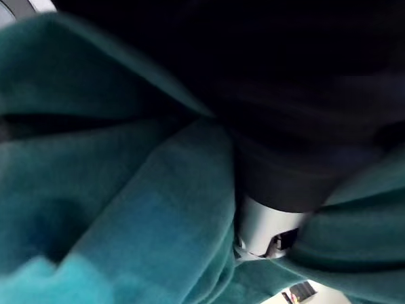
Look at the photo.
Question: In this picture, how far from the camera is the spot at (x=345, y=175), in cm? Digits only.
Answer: 6.2

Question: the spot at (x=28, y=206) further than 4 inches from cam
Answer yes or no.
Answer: no

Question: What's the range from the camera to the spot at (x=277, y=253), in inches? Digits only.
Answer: 3.4

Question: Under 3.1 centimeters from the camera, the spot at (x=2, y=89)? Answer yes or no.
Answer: no

